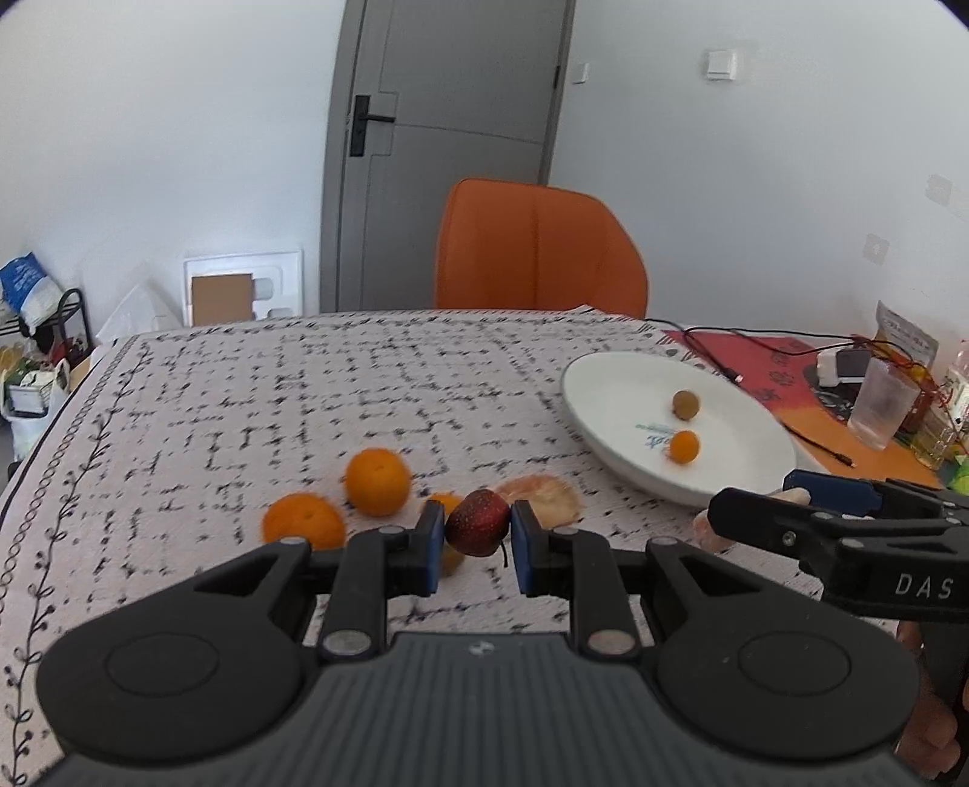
### teleop here, will the small orange fruit located at (378, 476) fit between the pads at 15 mm open? True or false?
false

### The small dark red fruit located at (476, 528) is how far from the camera in mm? A rough figure will do.
135

### Is it the small orange fruit located at (378, 476) or the brown round fruit located at (684, 402) that's closer to the camera?
small orange fruit

### how far away is the white plate from the camera in this shot
[mm] A rough figure will do.
385

